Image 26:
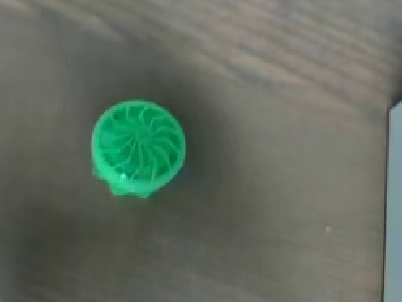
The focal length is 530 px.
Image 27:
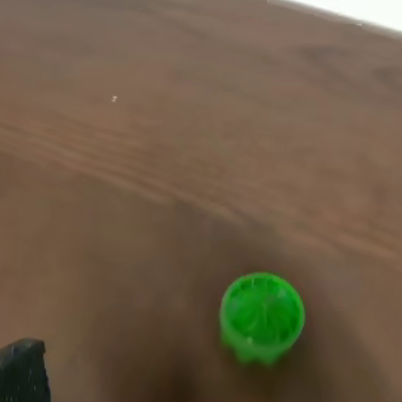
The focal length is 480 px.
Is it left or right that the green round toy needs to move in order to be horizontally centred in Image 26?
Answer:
Right
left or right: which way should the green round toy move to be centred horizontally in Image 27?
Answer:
Left
